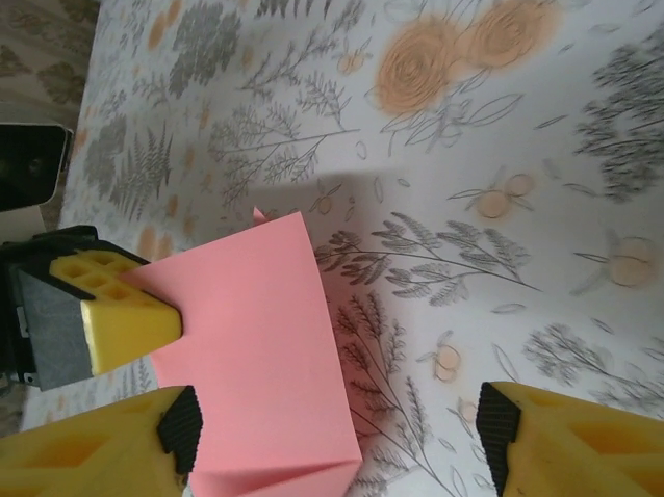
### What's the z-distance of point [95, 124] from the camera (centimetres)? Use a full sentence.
The camera is separated from point [95, 124] by 55.5 centimetres.

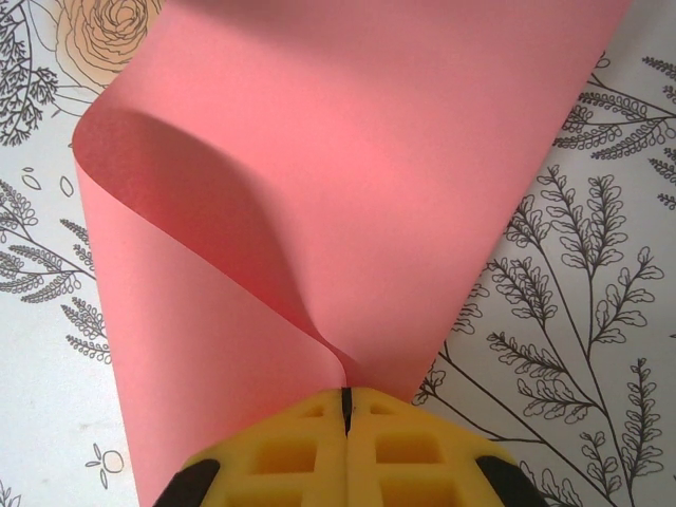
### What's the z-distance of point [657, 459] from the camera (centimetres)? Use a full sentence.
The camera is separated from point [657, 459] by 8.7 centimetres.

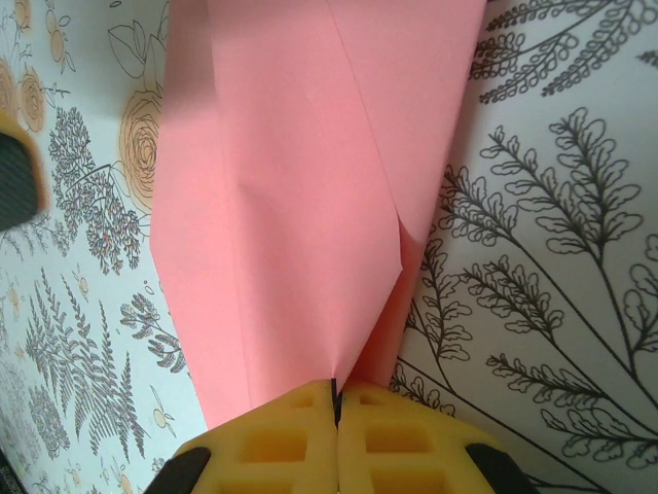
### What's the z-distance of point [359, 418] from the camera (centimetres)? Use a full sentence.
The camera is separated from point [359, 418] by 7.2 centimetres.

